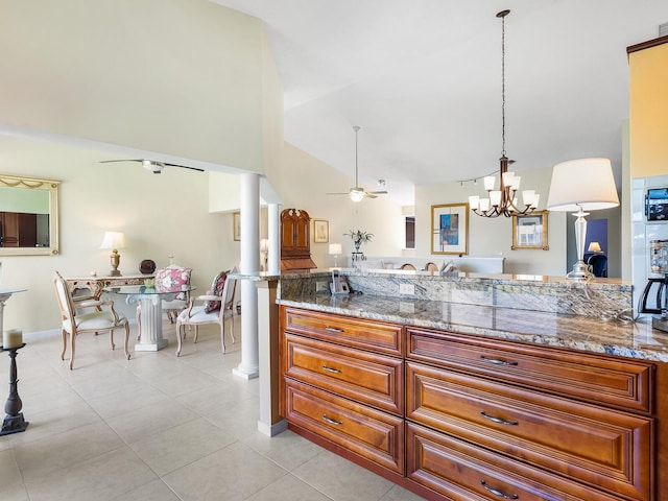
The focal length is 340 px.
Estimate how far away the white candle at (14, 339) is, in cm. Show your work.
Opposite edges: (3, 343), (23, 343)
True size ≈ 15.2 cm
Apparent size = 23 - 3 = 20 px
Distance from the camera = focal length * true size / apparent size = 340 * 15.2 / 20 = 258.4 cm
